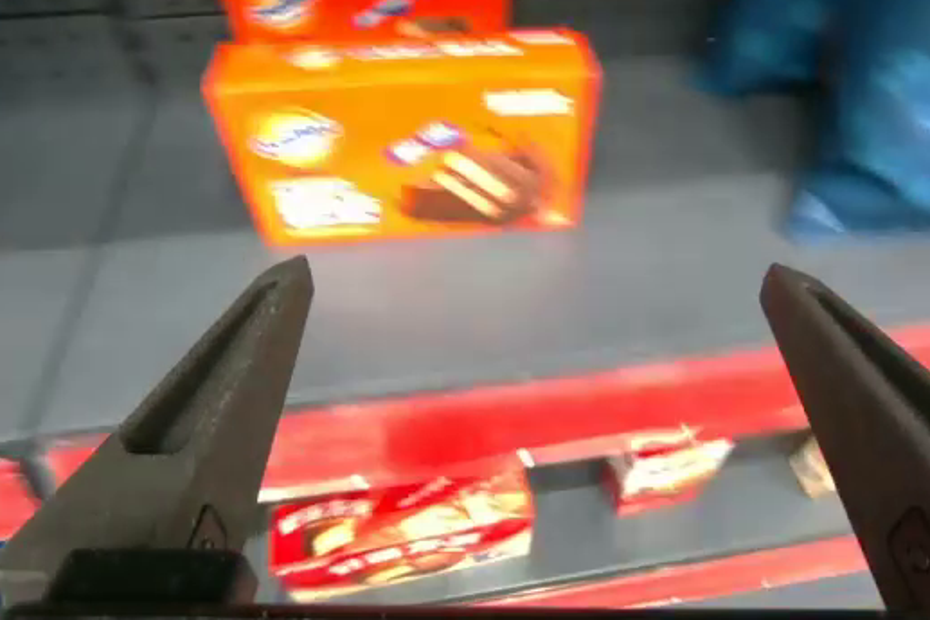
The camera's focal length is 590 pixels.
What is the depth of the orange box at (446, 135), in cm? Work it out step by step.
Real size ≈ 18.0 cm
Opposite edges: (226, 145), (591, 129)
Size in pixels = sqrt((591 - 226)^2 + (145 - 129)^2) = 365 px
Distance from the camera = focal length * real size / size in pixels = 590 * 18.0 / 365 = 29.1 cm
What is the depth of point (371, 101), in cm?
27.5
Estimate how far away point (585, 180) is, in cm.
38.2
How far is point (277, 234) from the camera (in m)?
0.332
